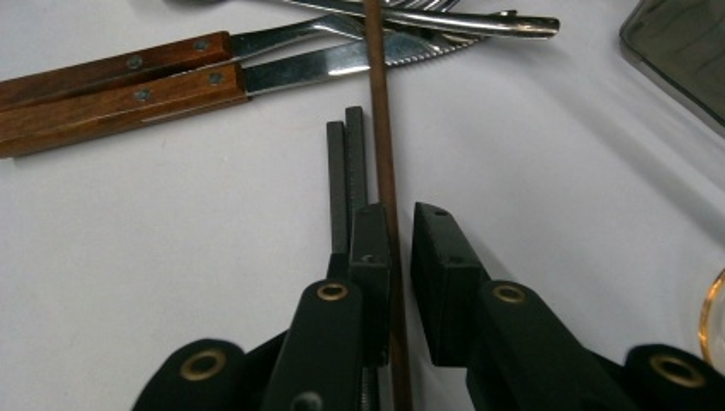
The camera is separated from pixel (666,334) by 4 in.
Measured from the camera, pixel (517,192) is 5 in away.
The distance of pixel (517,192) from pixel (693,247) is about 2 in.
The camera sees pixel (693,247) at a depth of 4 in.
